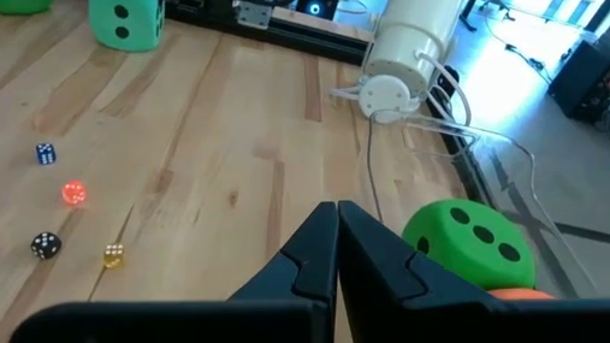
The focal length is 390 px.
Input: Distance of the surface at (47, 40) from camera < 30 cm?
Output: No.
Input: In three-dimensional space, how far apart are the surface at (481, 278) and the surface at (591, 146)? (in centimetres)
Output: About 313.0 cm.
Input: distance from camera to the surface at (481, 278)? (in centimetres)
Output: About 27.6 cm.
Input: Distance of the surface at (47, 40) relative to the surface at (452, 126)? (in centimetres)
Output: About 55.6 cm.
